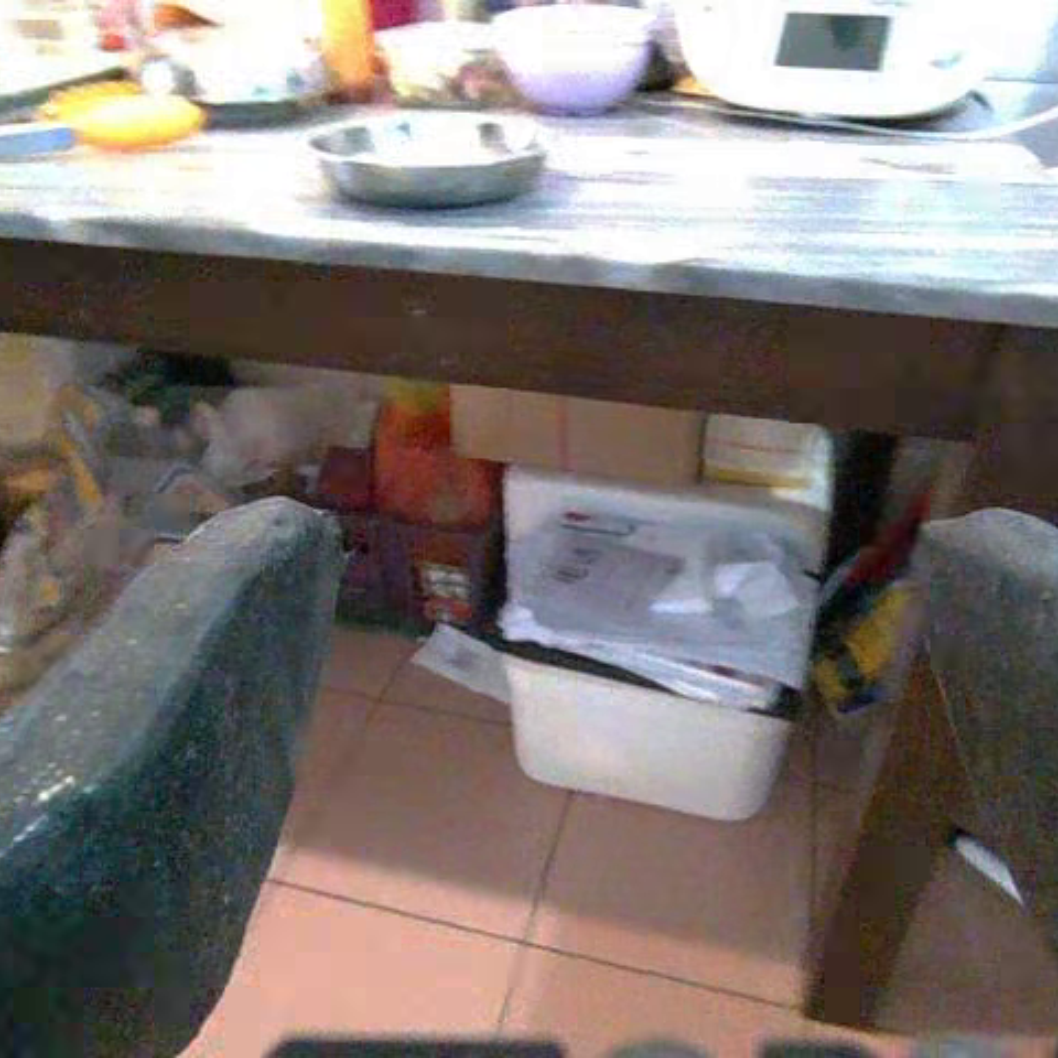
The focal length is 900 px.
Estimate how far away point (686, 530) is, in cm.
99.7
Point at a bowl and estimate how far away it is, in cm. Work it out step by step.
Location: (574, 56)
Endpoints: (501, 59), (649, 59)
Size in pixels = 649 - 501 = 148 px
Real size ~ 12.7 cm
Depth = focal length * real size / size in pixels = 900 * 12.7 / 148 = 77.2 cm
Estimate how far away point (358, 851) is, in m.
0.956
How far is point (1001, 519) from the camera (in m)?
0.093
